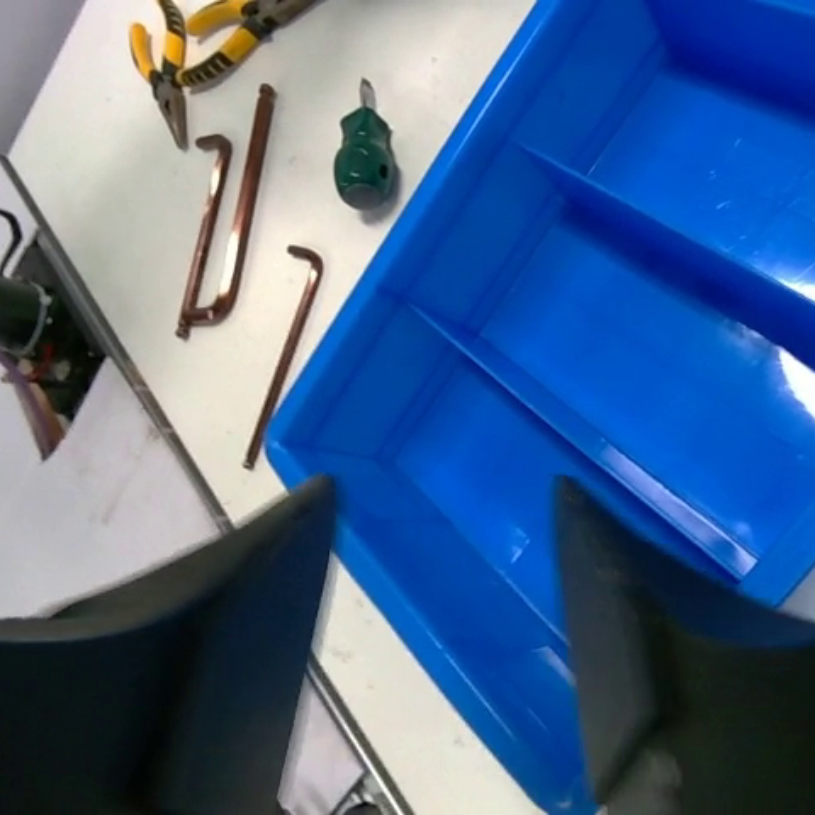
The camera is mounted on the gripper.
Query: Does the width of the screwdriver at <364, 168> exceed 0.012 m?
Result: yep
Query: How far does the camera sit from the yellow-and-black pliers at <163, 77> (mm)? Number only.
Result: 549
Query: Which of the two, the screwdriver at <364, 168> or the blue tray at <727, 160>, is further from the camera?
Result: screwdriver
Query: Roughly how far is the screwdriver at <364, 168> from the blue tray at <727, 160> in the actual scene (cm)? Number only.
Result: 19.7
